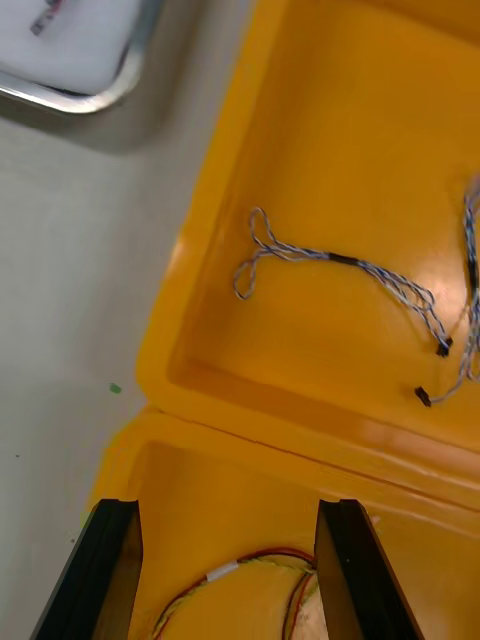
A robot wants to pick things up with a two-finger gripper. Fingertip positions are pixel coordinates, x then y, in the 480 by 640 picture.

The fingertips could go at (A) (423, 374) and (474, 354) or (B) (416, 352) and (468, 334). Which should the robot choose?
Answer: B

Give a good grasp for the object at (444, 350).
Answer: [[421, 346], [463, 337]]

